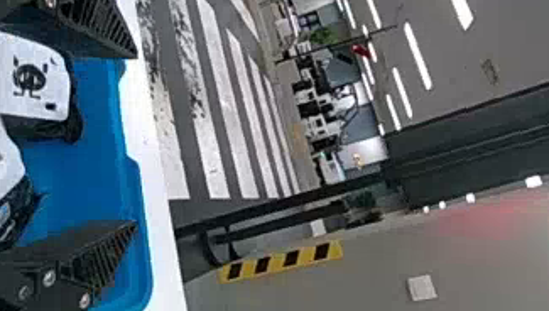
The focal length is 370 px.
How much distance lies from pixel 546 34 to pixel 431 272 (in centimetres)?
218.7

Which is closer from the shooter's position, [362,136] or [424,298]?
[424,298]

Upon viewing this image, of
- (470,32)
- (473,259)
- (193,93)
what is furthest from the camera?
(470,32)

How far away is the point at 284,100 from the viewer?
24.791ft

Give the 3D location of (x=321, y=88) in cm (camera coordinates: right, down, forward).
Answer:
(119.6, -171.2, 933.2)

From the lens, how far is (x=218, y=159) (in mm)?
2996

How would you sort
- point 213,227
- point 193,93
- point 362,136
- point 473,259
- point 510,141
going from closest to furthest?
point 510,141 < point 213,227 < point 473,259 < point 193,93 < point 362,136

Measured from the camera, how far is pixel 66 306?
5.74 inches

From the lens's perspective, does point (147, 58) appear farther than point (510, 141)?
Yes

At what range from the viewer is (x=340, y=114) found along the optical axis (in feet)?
32.395

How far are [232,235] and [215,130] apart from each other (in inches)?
38.95

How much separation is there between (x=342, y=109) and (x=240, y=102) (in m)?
6.050

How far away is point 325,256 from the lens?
223.9 centimetres

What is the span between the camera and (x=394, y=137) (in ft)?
5.195

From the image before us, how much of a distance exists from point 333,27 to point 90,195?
899.6 centimetres

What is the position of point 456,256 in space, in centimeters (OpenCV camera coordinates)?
(100.0, 55.0, 206.8)

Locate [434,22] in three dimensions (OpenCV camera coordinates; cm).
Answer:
(222.5, -184.8, 505.7)

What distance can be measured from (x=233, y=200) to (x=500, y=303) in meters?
1.928

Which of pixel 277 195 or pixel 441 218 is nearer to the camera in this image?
pixel 441 218

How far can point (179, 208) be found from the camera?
6.994ft

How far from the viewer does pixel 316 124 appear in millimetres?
9761

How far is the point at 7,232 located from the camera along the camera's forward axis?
22.3cm

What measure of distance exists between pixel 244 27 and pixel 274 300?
4.615 m
